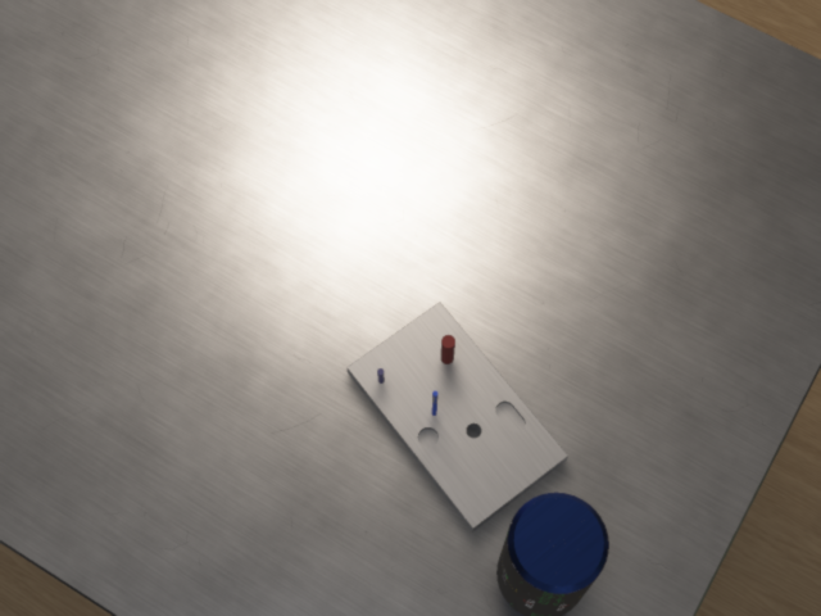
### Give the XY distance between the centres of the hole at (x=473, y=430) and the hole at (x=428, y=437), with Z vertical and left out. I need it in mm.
about 35 millimeters

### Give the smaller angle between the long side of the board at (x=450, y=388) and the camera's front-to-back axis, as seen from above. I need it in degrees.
about 37 deg

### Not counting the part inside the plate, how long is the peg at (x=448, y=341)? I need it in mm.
about 37 millimeters

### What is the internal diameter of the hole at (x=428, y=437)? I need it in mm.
about 16 millimeters

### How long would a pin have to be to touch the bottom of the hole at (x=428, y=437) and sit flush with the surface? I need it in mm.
about 5 millimeters

